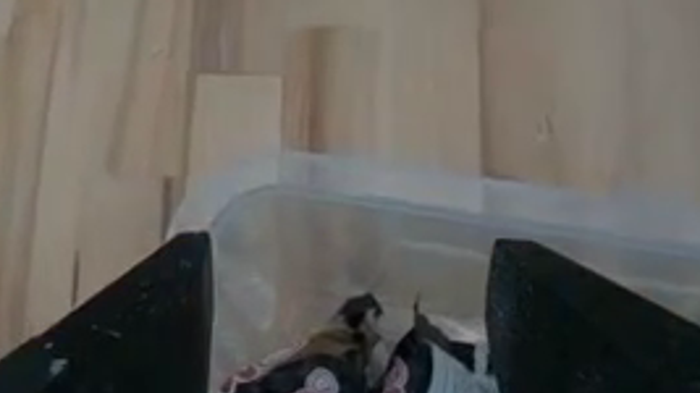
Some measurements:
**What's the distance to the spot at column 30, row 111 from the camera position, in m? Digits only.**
0.400

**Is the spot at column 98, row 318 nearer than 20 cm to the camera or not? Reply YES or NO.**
YES

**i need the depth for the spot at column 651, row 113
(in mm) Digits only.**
403

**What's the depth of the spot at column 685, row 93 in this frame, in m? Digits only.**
0.406

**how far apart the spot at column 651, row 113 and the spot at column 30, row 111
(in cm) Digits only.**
29.5

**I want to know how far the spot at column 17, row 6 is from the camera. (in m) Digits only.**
0.410

